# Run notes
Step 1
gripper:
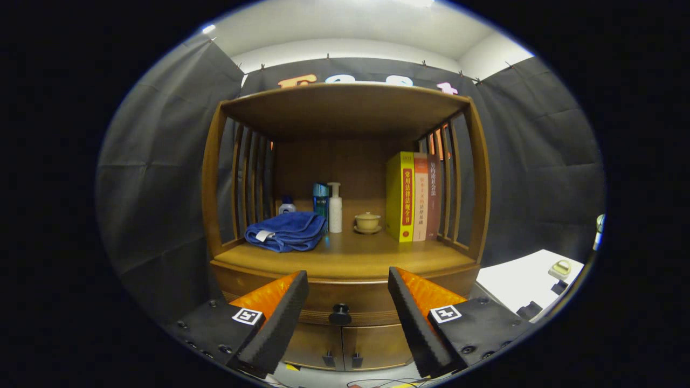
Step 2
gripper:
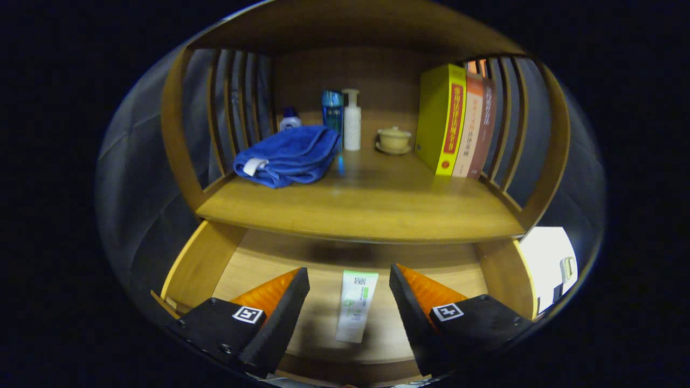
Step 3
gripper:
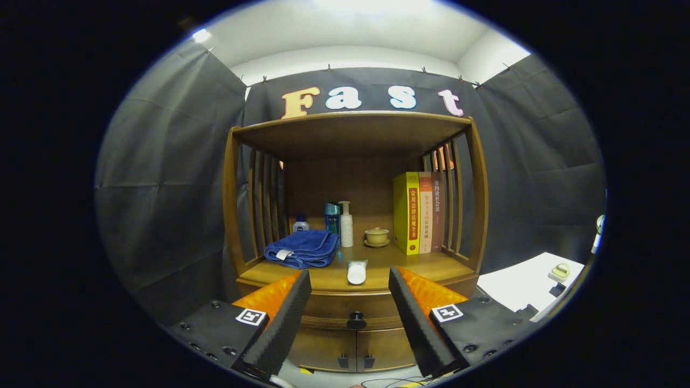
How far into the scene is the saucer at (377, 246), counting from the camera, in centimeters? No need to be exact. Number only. 57
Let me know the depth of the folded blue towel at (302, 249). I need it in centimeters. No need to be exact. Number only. 42
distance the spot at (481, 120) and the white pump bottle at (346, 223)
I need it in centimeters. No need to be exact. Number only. 104
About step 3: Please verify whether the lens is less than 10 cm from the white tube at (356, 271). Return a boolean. false
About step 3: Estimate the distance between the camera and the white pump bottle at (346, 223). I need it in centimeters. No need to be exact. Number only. 61
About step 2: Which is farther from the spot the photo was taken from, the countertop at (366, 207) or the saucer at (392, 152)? saucer
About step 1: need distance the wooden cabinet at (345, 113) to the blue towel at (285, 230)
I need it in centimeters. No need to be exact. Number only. 38
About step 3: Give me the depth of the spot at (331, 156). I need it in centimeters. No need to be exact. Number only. 62
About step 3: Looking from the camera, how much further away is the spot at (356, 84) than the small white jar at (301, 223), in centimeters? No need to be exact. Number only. 20
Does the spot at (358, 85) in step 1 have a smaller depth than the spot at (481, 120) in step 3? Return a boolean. true
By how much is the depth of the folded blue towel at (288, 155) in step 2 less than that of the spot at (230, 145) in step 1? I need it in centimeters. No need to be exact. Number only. 52
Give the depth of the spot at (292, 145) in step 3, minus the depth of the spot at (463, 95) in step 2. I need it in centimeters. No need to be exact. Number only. 25
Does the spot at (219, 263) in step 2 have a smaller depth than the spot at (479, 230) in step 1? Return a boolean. true
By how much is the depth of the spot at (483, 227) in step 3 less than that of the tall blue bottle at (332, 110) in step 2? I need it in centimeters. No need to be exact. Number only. 9
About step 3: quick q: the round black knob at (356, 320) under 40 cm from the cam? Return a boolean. true
